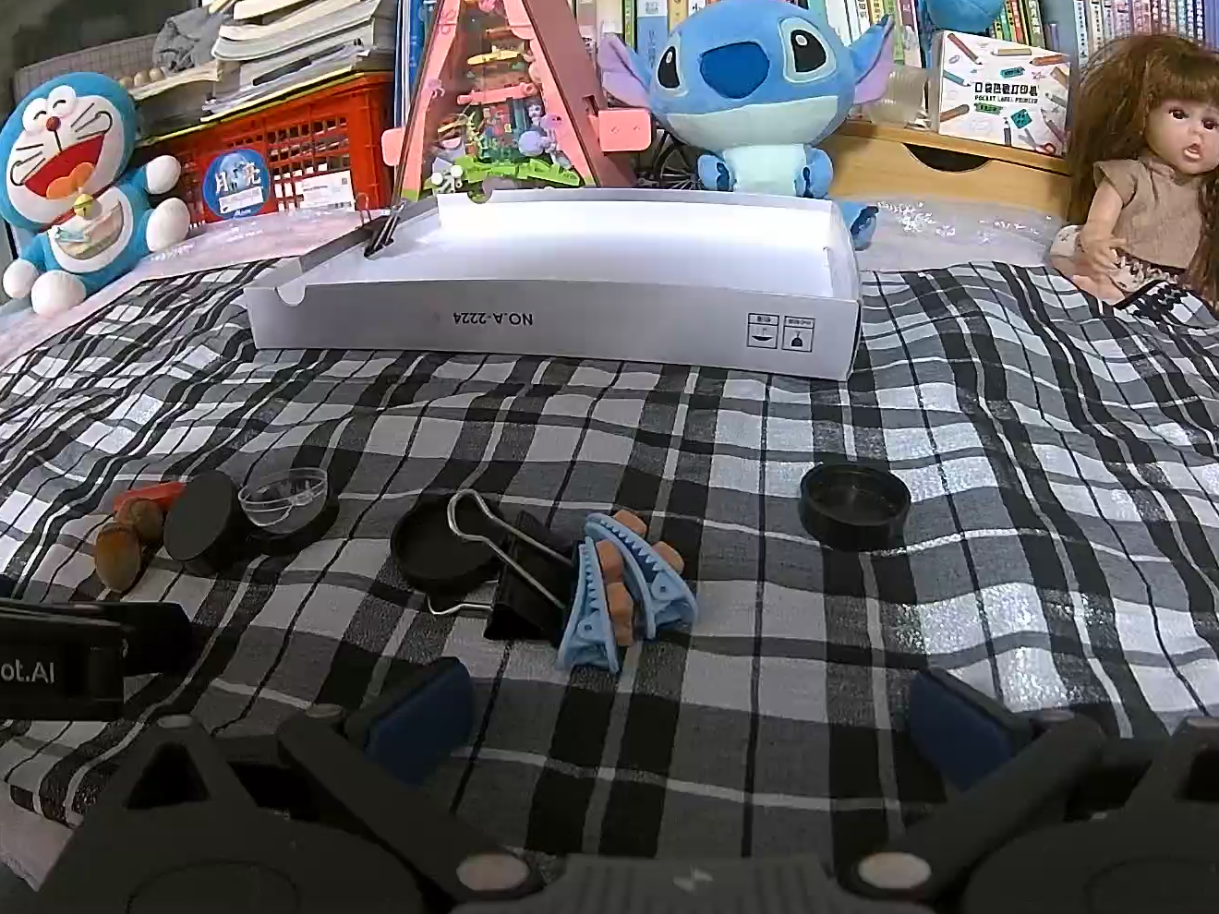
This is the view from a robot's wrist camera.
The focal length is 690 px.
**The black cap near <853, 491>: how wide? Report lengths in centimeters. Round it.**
3 centimeters

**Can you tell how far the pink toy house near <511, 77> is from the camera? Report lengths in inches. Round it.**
17 inches

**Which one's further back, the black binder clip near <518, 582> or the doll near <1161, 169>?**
the doll

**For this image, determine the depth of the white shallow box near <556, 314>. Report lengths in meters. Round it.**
0.27 meters

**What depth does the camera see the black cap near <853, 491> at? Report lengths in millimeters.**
215 millimeters

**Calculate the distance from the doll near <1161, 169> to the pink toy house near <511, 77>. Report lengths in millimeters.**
494 millimeters

